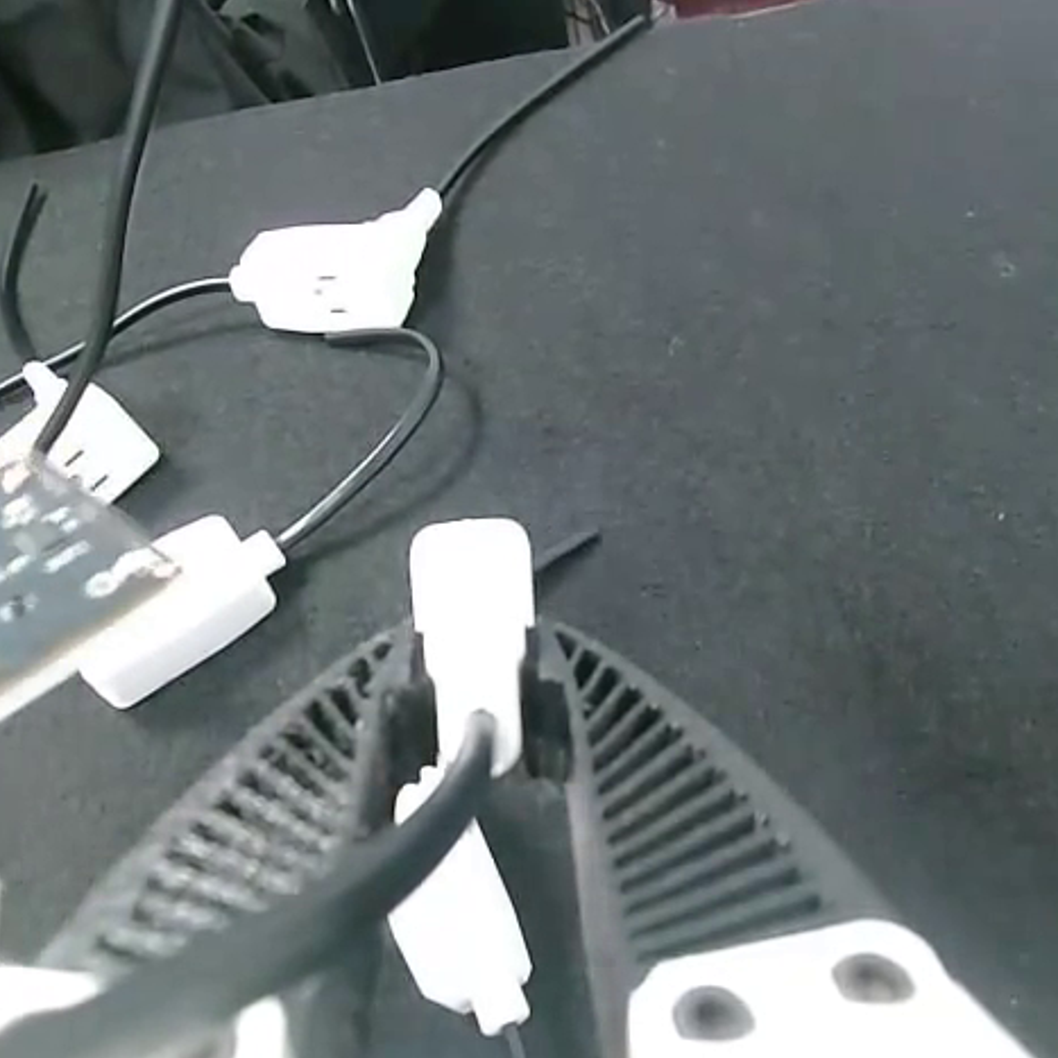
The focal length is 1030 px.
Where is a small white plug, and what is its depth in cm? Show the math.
Position in the image: (220, 594)
Edge pixels: (85, 676), (266, 535)
Size in the image = √((266 - 85)² + (676 - 535)²) = 229 px
Physical size ≈ 5.4 cm
Distance from the camera = focal length × physical size / size in the image = 1030 × 5.4 / 229 = 24.3 cm
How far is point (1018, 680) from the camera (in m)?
0.224
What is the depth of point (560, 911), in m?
0.213
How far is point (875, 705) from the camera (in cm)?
22.6
